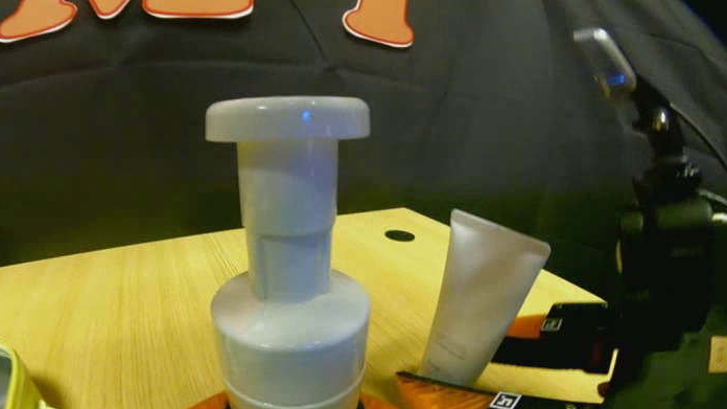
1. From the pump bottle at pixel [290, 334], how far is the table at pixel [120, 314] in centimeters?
Around 36.1 centimeters
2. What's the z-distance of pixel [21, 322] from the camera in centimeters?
Around 22.2 centimeters
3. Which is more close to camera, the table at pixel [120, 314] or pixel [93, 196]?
The table at pixel [120, 314]
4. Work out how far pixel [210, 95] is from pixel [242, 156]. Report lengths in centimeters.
Around 46.2 centimeters
